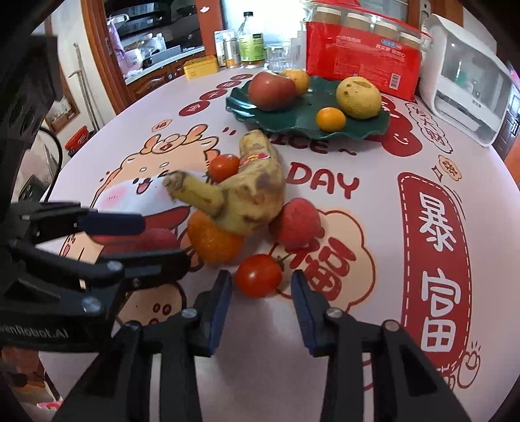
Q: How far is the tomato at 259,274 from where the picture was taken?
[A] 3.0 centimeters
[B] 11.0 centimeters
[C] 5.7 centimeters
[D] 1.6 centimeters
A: B
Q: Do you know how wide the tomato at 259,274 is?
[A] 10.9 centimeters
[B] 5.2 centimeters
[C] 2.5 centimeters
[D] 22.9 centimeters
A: C
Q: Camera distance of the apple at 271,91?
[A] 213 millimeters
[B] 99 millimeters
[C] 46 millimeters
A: A
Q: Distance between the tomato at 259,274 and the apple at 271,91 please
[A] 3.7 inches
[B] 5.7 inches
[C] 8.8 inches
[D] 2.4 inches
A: C
